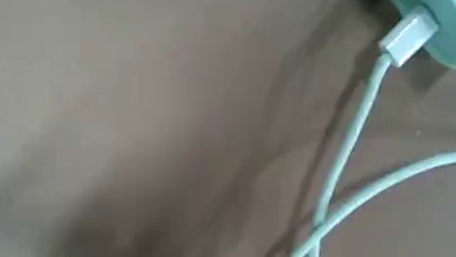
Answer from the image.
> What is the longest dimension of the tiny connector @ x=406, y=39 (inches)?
0.7 in
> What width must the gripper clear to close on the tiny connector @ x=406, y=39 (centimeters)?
1.0 cm
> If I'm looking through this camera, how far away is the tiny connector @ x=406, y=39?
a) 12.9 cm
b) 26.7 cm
a
